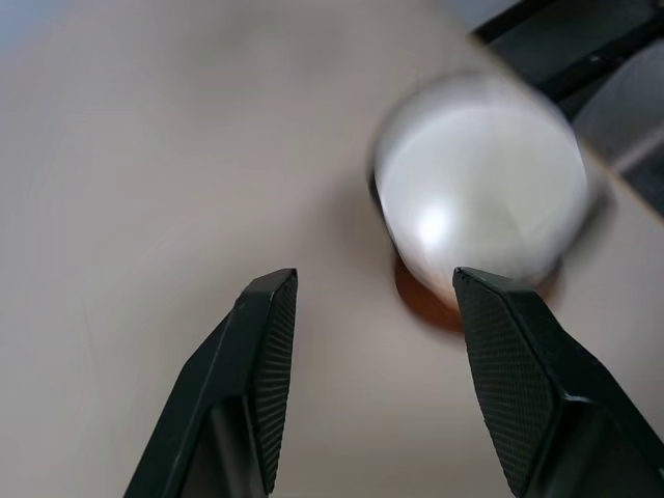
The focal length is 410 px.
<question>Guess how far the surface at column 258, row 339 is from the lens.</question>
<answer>6.6 cm.</answer>
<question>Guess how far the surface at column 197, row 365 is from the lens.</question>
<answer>6.5 cm.</answer>
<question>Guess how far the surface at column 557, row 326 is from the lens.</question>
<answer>6.7 cm.</answer>
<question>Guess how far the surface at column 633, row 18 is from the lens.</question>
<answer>89.2 cm.</answer>
